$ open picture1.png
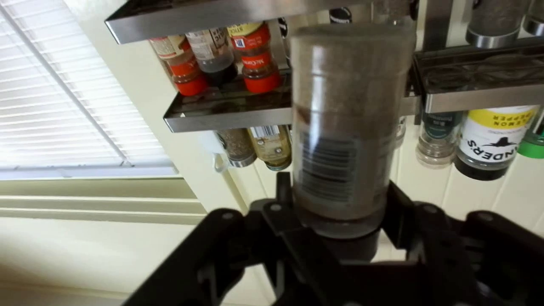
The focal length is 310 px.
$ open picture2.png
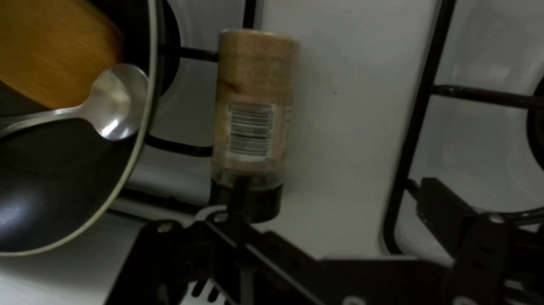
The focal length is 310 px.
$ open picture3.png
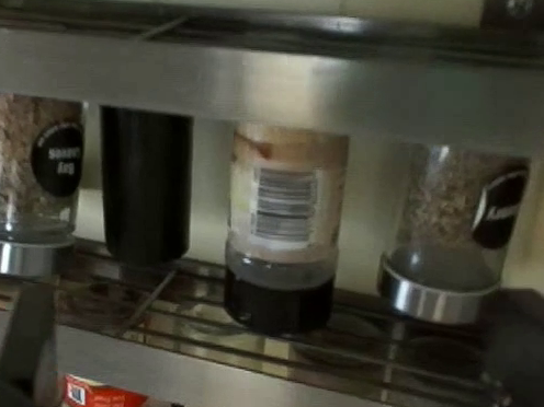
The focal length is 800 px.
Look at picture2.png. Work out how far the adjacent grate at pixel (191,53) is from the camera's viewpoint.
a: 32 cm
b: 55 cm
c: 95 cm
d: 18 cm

d

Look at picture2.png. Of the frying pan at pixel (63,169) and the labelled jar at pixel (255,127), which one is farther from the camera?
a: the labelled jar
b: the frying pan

b

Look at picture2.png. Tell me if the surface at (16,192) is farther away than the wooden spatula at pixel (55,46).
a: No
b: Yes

b

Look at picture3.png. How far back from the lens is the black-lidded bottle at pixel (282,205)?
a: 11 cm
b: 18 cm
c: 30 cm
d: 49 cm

c

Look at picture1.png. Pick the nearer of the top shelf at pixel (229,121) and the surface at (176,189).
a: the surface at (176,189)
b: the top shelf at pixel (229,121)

b

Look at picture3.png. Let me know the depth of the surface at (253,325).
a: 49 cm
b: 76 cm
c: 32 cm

c

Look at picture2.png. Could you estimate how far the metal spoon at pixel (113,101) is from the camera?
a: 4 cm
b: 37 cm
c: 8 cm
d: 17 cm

d

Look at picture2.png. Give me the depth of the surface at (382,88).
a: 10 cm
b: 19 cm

b

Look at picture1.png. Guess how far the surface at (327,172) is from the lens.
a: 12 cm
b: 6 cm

a

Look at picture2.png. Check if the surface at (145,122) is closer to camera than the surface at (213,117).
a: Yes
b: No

a

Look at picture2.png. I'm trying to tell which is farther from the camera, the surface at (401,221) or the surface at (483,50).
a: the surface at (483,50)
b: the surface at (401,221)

b

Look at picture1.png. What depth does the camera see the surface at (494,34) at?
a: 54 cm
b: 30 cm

b

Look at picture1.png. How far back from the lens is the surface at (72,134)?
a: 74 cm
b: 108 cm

a

